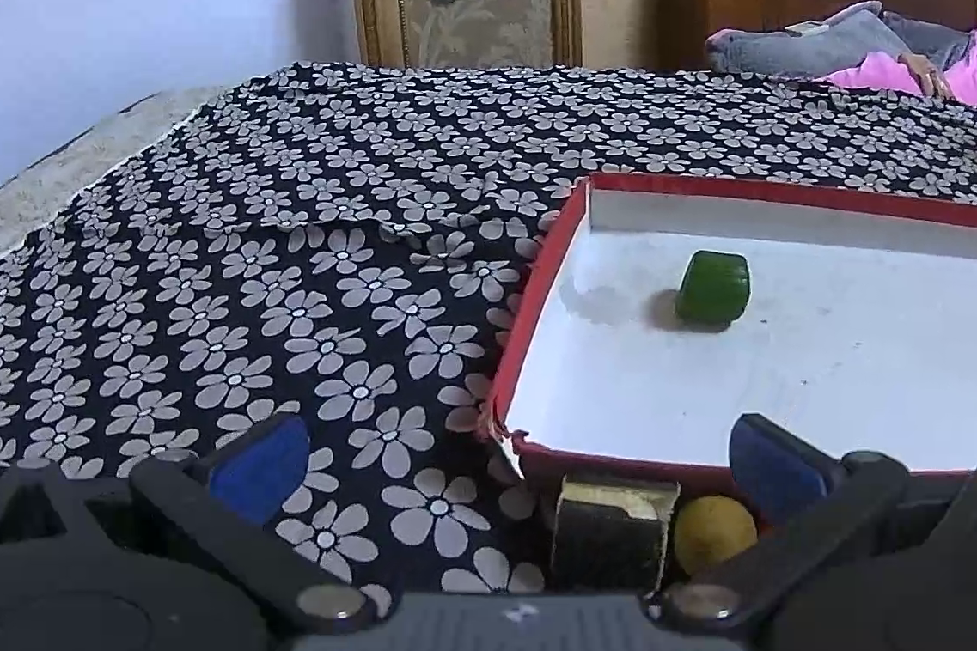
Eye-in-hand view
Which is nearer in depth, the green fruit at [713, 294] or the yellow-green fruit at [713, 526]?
the yellow-green fruit
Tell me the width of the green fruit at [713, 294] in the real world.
approx. 1.2 in
